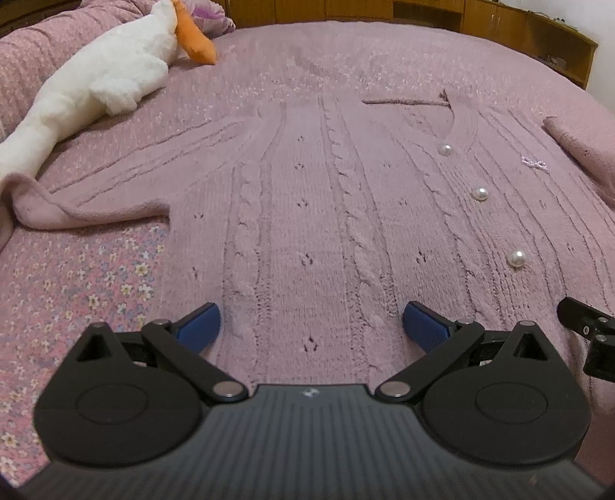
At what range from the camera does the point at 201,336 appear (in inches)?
4.41

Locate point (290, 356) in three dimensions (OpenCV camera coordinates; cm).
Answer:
(-1.0, 5.6, 13.0)

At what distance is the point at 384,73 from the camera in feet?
1.455

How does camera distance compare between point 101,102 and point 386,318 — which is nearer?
point 386,318

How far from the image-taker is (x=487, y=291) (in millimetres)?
143

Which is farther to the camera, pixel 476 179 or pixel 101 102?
pixel 101 102

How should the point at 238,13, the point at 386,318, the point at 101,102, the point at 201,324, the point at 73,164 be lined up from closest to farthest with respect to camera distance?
1. the point at 201,324
2. the point at 386,318
3. the point at 73,164
4. the point at 101,102
5. the point at 238,13

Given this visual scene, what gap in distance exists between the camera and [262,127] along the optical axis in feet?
0.927

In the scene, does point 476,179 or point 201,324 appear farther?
point 476,179

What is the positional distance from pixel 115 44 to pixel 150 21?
0.543 feet

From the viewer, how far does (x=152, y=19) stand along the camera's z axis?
47.2 centimetres

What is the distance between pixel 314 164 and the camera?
231 millimetres

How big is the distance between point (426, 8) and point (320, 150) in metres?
2.663

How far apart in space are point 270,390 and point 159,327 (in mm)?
50

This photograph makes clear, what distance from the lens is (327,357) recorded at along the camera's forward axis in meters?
0.129

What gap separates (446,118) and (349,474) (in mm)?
362

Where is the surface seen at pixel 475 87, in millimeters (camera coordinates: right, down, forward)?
(318, -295, 427)

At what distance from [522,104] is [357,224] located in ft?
1.692

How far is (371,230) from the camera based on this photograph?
180 millimetres

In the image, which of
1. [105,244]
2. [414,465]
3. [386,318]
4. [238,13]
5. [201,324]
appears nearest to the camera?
[414,465]

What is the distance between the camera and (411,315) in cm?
12.7

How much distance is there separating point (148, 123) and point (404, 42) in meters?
0.763

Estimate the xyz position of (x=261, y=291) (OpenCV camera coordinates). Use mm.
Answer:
(-26, 28, 154)
